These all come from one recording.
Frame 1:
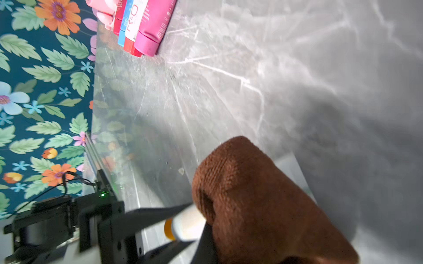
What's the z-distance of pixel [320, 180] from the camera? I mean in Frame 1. From the lens, pixel [320, 180] is about 10.3 cm away.
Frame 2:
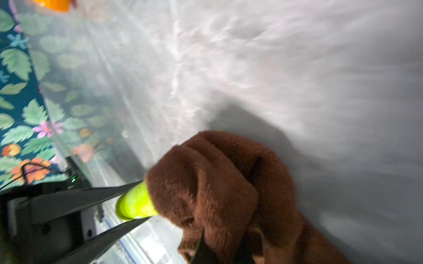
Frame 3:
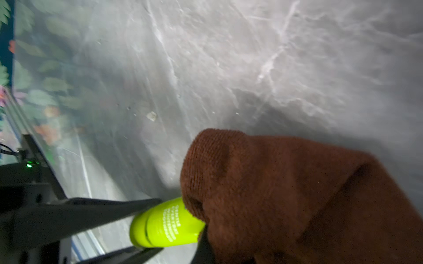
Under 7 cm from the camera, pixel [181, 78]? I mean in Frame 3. no
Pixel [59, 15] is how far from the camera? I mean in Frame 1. The camera depth at pixel [59, 15] is 44.4 cm.
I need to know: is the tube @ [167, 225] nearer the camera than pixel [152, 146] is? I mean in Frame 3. yes
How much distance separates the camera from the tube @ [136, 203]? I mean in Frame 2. From where the picture was taken, the tube @ [136, 203] is about 13.5 cm away.
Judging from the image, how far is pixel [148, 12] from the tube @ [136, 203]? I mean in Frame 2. From pixel [148, 12] to the tube @ [136, 203] it is 14.4 cm.
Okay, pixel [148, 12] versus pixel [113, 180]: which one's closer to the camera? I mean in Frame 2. Pixel [148, 12] and pixel [113, 180] differ in depth, and the closer of them is pixel [148, 12].
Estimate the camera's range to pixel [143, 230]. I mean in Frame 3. The estimated depth of pixel [143, 230] from the camera is 11.7 cm.
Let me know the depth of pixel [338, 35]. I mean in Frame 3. Along the camera's viewing axis, pixel [338, 35] is 6.6 cm out.
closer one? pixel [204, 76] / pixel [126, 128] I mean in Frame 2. Of pixel [126, 128] and pixel [204, 76], the one nearer the lens is pixel [204, 76].
